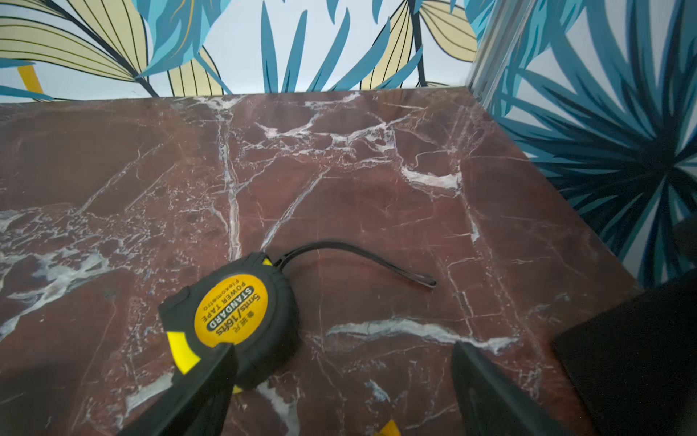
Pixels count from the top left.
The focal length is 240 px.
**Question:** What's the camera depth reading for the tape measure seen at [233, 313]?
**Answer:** 5.5 inches

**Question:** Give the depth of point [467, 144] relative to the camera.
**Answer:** 11.9 inches

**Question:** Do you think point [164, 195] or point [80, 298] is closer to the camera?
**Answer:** point [80, 298]

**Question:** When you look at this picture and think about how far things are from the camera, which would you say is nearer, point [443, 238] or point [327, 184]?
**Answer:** point [443, 238]

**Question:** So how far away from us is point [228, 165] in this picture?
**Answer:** 10.6 inches

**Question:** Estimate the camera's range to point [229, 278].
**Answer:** 6.1 inches

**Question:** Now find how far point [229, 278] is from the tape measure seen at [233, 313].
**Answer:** 0.9 inches

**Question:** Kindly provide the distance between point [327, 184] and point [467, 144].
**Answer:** 7.3 inches

